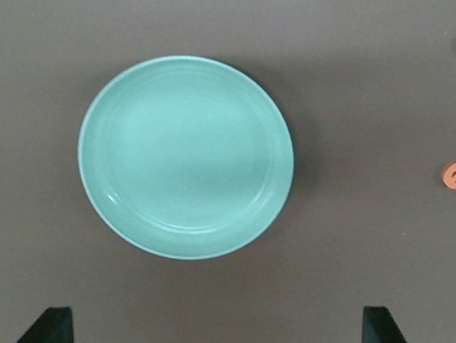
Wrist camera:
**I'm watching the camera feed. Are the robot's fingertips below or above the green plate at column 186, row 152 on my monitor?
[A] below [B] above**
[A]

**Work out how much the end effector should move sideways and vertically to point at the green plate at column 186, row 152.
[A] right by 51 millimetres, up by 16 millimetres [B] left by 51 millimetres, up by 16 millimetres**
[B]

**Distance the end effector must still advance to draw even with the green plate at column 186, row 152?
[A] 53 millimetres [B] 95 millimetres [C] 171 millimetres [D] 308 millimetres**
[D]

